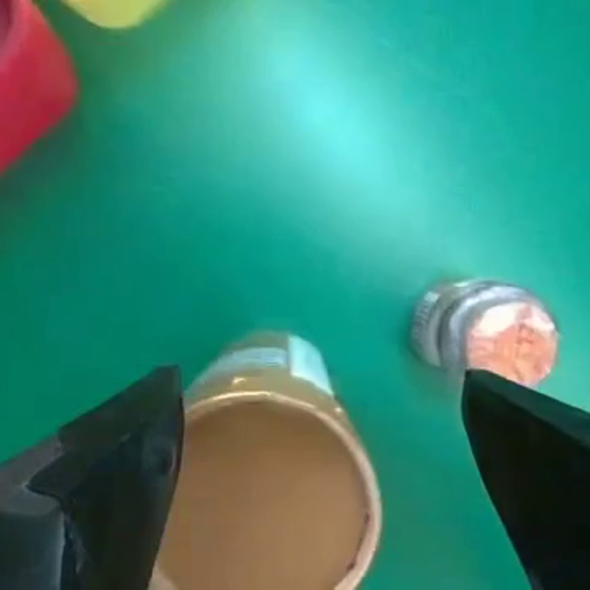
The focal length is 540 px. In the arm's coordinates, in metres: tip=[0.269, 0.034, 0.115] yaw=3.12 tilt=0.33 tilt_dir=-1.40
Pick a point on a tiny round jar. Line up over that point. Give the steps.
Tiny round jar: at (487, 328)
Where the gripper would land: (318, 331)
Error right in the picture ≈ 0.052 m
Error up in the picture ≈ 0.007 m
Picture right, in the arm's axes = (cos(yaw), sin(yaw)) = (cos(3.12), sin(3.12)) = (-1.000, 0.022)
Picture up, in the arm's axes = (-sin(yaw), cos(yaw)) = (-0.022, -1.000)
Move = error right × picture right + error up × picture up = 0.052 × (-1.000, 0.022) + 0.007 × (-0.022, -1.000) = (-0.052, -0.006) m
New position = tip + move = (0.269, 0.034) + (-0.052, -0.006) = (0.217, 0.028) m
Distance to move = √((-0.052)² + (-0.006)²) = 0.052 m
Lined up already (within 0.02 m)? 0.052 ≥ 0.02, so no
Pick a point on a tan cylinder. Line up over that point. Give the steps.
Tan cylinder: at (269, 476)
Where the gripper would land: (318, 331)
Error right in the picture ≈ -0.012 m
Error up in the picture ≈ -0.019 m
Picture right, in the arm's axes = (cos(yaw), sin(yaw)) = (cos(3.12), sin(3.12)) = (-1.000, 0.022)
Picture up, in the arm's axes = (-sin(yaw), cos(yaw)) = (-0.022, -1.000)
Move = error right × picture right + error up × picture up = -0.012 × (-1.000, 0.022) + (-0.019) × (-0.022, -1.000) = (0.012, 0.019) m
New position = tip + move = (0.269, 0.034) + (0.012, 0.019) = (0.281, 0.053) m
Distance to move = √(0.012² + 0.019²) = 0.022 m
Lined up already (within 0.02 m)? 0.022 ≥ 0.02, so no
